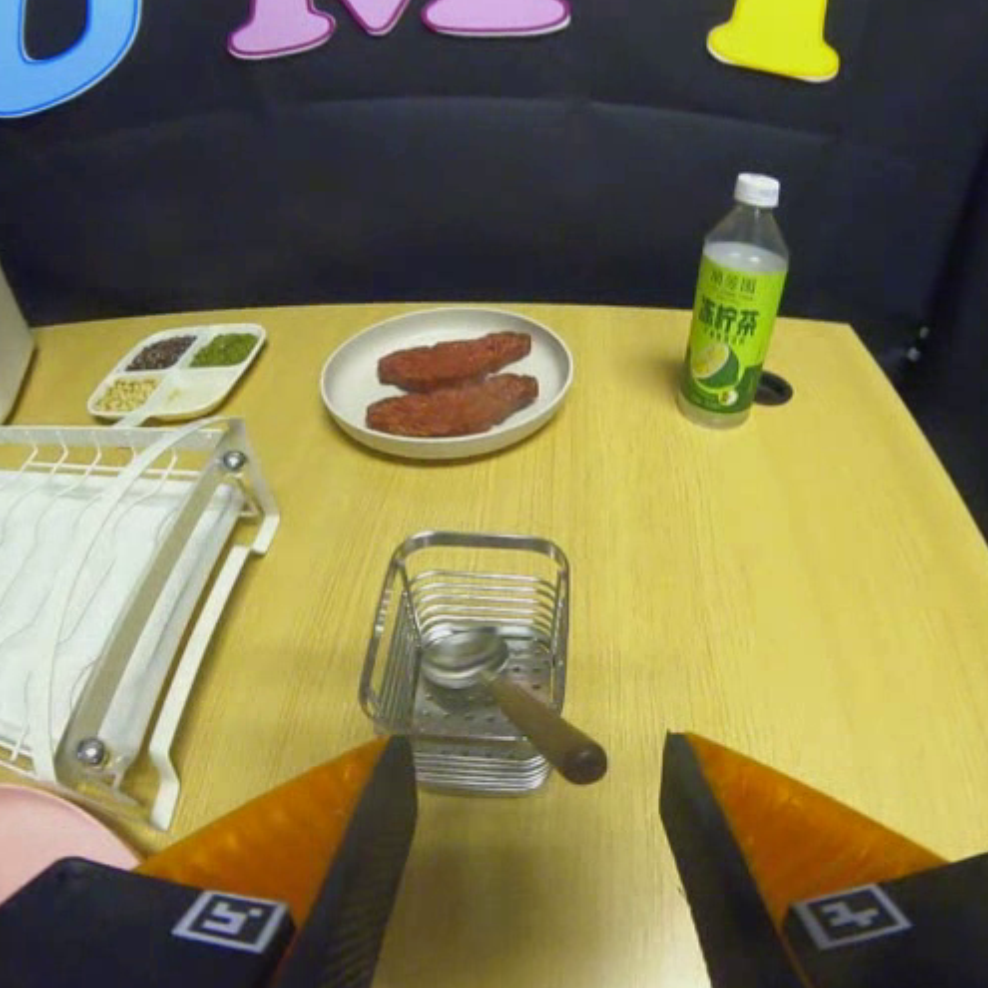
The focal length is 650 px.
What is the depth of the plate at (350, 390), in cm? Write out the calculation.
Actual span ≈ 20.1 cm
Edge pixels: (320, 383), (569, 383)
Span in pixels = 569 - 320 = 249 px
Distance from the camera = focal length · actual span / span in pixels = 650 · 20.1 / 249 = 52.5 cm
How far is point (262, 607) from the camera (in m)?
0.35
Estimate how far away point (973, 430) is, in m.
0.74
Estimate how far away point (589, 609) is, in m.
0.36
